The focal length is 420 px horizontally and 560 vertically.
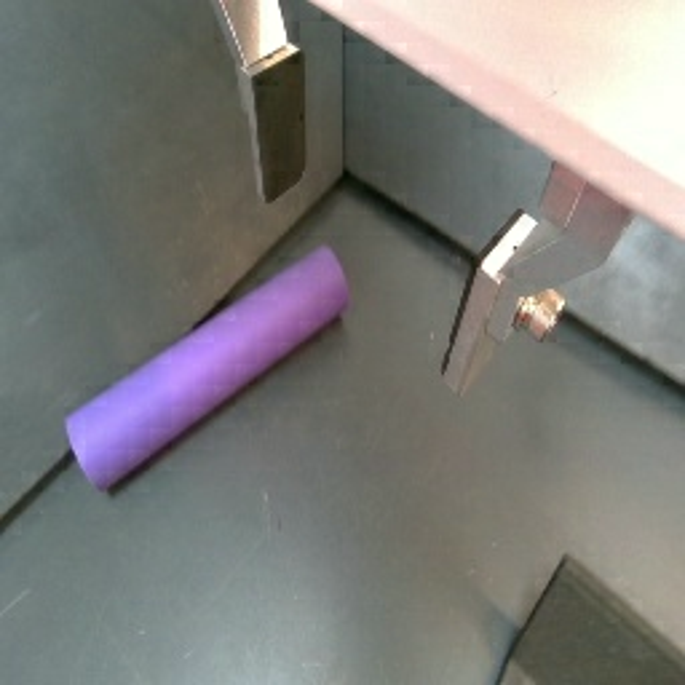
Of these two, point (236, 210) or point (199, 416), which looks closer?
point (199, 416)

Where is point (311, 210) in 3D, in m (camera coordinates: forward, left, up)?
(0.308, 0.017, 0.075)

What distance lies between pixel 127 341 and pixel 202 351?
0.159ft

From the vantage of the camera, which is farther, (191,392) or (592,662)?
(191,392)

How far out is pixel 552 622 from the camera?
161 mm

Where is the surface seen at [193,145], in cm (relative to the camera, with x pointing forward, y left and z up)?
(24.9, 8.4, 9.0)

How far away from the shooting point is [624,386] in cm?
23.7

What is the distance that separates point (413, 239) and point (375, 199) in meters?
0.04

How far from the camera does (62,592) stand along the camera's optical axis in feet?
0.62

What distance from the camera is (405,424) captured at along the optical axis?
0.23 m

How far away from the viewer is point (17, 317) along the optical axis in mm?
201

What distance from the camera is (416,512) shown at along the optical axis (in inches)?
8.08

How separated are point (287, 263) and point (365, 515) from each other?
0.14 metres

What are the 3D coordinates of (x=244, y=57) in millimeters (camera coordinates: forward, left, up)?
(126, 27, 66)

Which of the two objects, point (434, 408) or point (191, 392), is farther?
point (434, 408)

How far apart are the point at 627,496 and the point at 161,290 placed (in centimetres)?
26.0

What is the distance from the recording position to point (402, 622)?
18.3cm

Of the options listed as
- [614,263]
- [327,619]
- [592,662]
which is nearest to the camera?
[592,662]

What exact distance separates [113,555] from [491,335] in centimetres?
18.5

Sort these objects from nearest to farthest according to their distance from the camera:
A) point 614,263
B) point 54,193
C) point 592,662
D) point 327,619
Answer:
point 592,662, point 327,619, point 54,193, point 614,263

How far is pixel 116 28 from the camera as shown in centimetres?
22.5

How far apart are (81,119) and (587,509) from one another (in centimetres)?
29.7

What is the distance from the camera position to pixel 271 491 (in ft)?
0.69
